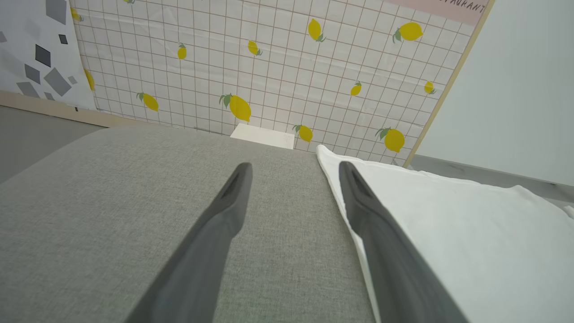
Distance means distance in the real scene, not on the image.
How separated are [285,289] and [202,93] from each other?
0.77m

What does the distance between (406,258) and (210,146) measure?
0.929 ft

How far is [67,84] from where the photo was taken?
2.666 ft

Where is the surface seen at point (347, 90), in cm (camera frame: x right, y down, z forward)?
(21.3, -21.2, 74.8)

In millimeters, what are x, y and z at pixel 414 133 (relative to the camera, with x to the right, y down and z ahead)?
(475, -69, 803)

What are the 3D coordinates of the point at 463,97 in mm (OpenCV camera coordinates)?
(736, -228, 882)

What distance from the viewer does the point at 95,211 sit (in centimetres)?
18.8

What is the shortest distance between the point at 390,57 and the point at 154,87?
0.82 m

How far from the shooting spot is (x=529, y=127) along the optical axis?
92.2cm

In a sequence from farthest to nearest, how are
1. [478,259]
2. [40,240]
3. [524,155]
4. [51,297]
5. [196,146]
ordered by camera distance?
[524,155] > [196,146] > [478,259] > [40,240] > [51,297]

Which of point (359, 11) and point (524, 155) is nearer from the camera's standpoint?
point (359, 11)

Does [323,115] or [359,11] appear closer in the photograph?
[359,11]

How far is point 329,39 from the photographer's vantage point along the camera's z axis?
674 millimetres

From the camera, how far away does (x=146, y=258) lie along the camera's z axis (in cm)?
15.9

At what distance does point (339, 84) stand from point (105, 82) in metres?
0.85

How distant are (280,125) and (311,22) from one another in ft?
1.15

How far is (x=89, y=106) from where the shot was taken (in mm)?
860

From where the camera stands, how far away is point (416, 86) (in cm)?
72.0

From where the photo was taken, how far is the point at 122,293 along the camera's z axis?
13.7cm

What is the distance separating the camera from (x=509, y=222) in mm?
261

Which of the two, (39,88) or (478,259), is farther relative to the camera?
(39,88)

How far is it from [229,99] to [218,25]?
0.771 feet

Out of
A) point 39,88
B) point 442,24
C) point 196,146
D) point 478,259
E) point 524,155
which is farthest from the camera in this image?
point 524,155
